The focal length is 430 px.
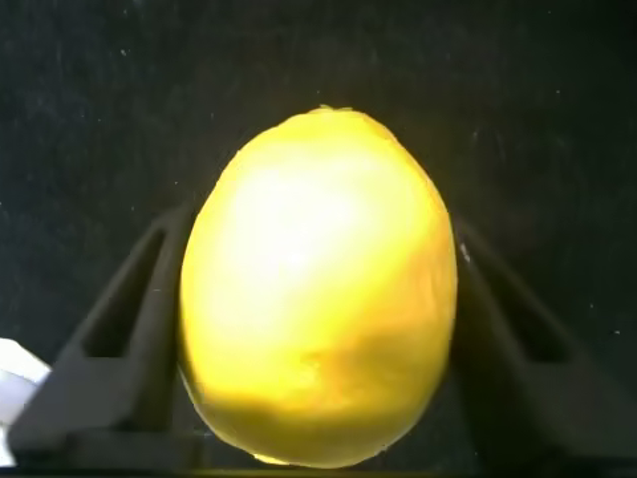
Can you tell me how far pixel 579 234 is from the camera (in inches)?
5.33

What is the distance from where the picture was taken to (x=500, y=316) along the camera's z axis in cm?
9.4

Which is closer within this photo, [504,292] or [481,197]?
[504,292]

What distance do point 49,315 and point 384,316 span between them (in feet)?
0.360

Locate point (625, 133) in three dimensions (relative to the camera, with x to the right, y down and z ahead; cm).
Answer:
(8.6, -3.0, 12.9)

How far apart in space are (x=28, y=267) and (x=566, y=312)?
16.8 cm

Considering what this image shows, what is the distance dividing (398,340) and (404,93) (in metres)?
0.070

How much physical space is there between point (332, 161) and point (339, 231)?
0.054 ft

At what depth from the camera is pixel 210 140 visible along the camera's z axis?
0.120 metres

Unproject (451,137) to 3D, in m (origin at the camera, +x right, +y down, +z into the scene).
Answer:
(0.037, -0.028, 0.125)

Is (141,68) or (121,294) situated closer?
(121,294)

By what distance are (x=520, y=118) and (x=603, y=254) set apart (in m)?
0.050

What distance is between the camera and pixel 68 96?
0.113 metres

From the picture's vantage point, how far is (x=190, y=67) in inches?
4.50

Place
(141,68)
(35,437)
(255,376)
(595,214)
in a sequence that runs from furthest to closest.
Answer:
(595,214), (141,68), (255,376), (35,437)

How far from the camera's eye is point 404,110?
0.122 meters

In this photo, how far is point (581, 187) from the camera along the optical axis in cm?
13.2

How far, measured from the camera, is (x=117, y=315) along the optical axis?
8.6cm

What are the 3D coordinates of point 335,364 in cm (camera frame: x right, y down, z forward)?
(0.3, 2.3, 7.9)

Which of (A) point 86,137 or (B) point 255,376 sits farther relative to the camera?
(A) point 86,137

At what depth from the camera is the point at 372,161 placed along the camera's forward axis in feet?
0.289

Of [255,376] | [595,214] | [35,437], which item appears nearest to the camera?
[35,437]

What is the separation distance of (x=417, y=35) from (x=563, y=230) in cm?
7.1
